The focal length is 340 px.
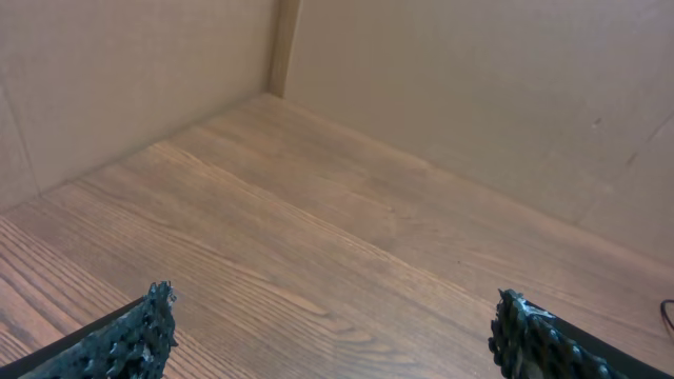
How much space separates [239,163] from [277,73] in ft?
1.236

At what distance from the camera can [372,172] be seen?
30.60 inches

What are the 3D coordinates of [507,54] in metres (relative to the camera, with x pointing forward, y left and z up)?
(0.704, -0.350, 0.282)

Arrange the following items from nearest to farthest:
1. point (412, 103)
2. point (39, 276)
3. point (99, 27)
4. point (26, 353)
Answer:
point (26, 353), point (39, 276), point (99, 27), point (412, 103)

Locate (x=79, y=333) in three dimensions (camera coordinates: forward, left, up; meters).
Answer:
(0.067, 0.051, -0.028)

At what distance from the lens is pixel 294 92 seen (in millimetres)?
944

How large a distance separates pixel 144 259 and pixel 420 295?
40.5cm

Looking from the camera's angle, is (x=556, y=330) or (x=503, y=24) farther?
(x=503, y=24)

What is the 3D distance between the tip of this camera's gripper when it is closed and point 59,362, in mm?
60

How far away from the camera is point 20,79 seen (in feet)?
1.406

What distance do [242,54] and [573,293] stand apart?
0.867 m

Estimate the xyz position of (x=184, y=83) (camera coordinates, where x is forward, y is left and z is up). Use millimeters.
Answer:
(694, 312, 217)

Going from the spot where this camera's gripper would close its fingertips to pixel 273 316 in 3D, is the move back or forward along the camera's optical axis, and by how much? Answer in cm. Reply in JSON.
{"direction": "forward", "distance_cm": 35.2}

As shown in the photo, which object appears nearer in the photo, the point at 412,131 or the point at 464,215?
the point at 464,215

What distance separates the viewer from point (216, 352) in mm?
395

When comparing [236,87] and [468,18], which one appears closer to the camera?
[468,18]

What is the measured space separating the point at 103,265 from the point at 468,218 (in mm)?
650

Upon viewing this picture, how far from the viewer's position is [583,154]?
736mm

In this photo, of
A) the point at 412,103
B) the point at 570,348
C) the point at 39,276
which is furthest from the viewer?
the point at 412,103

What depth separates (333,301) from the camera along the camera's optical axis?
0.486 metres

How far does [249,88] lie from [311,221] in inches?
19.49

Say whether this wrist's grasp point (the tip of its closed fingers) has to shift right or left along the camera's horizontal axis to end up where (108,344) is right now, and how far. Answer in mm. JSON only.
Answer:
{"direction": "left", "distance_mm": 47}

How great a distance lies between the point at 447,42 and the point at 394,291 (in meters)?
0.542

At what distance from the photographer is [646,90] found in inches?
25.34

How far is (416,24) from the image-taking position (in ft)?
2.447

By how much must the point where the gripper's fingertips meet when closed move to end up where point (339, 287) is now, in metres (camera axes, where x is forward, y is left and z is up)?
(0.413, -0.003, -0.111)

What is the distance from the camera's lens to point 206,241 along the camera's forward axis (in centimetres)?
51.7
